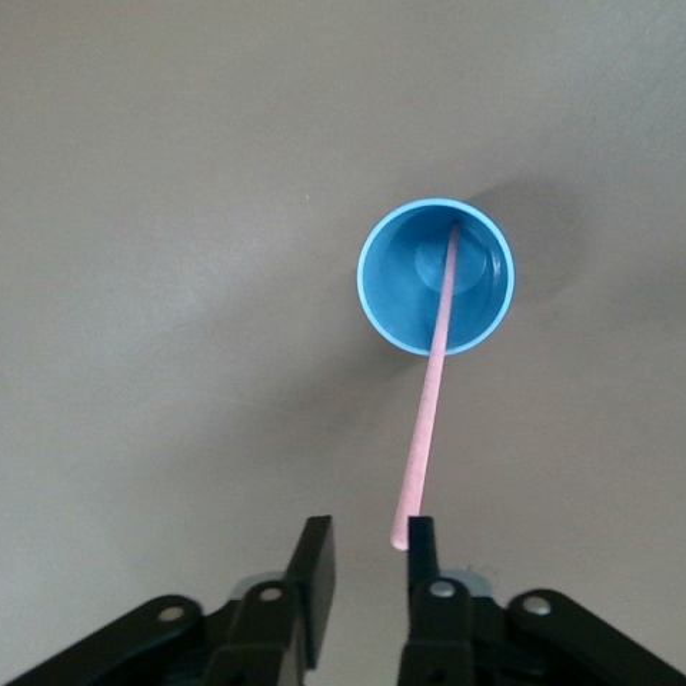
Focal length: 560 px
Determine whether the blue cup located at 403,256 is within 30 cm of the end-effector fingertips. Answer yes or no. Answer: yes
